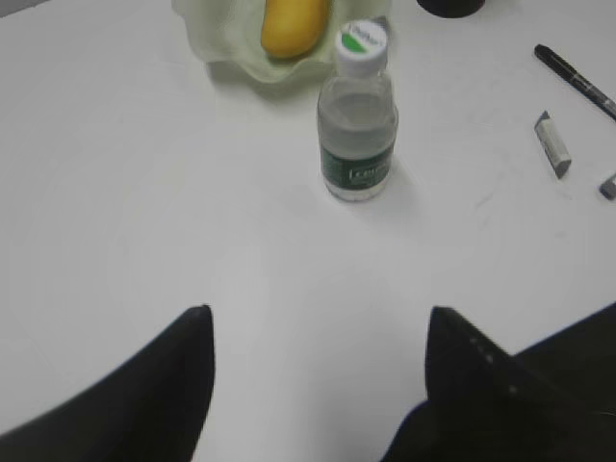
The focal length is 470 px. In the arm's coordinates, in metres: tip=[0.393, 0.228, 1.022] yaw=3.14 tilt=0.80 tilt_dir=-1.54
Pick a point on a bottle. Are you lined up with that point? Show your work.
Bottle: pixel (356, 113)
Where the gripper would land if it went straight down: (324, 404)
Gap right in the image: about 0.023 m
Gap up in the image: about 0.172 m
Image right, in the arm's axes = (cos(yaw), sin(yaw)) = (cos(3.14), sin(3.14)) = (-1.000, 0.002)
Image up, in the arm's axes = (-sin(yaw), cos(yaw)) = (-0.002, -1.000)
Move = gap right * image right + gap up * image up = 0.023 * (-1.000, 0.002) + 0.172 * (-0.002, -1.000) = (-0.023, -0.172) m
Target = tip + move = (0.393, 0.228) + (-0.023, -0.172) = (0.370, 0.056) m
Length of the move = sqrt((-0.023)^2 + (-0.172)^2) = 0.174 m
Lined up (within 0.02 m)? 0.174 >= 0.02, so no
